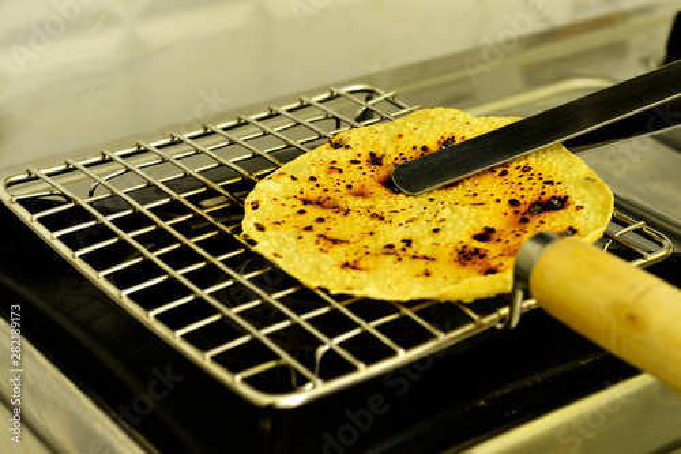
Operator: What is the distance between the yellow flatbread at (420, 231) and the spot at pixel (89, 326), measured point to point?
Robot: 12.4 cm
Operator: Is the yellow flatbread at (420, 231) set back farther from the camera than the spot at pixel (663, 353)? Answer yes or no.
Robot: Yes
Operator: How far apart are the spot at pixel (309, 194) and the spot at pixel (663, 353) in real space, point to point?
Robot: 16.9 cm
